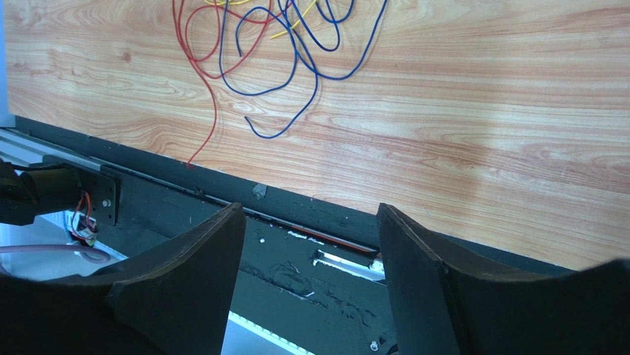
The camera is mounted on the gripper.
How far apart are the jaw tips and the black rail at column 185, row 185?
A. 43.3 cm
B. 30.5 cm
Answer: B
